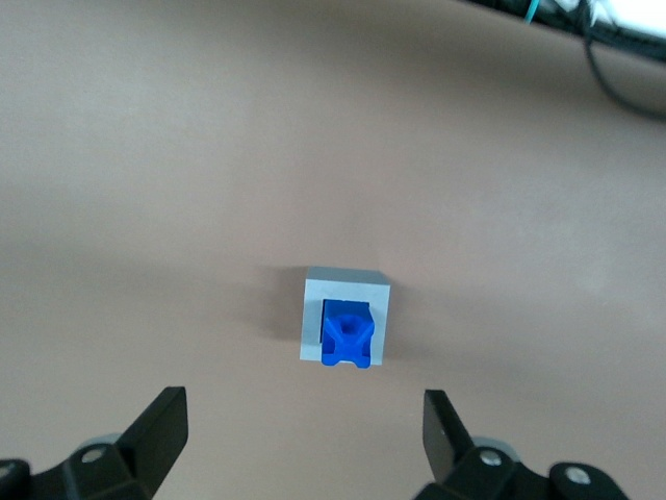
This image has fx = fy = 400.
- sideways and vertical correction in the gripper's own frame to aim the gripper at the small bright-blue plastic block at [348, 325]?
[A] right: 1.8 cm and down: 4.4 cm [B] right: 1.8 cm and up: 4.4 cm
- A
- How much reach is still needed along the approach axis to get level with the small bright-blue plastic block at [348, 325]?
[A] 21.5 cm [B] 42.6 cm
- A
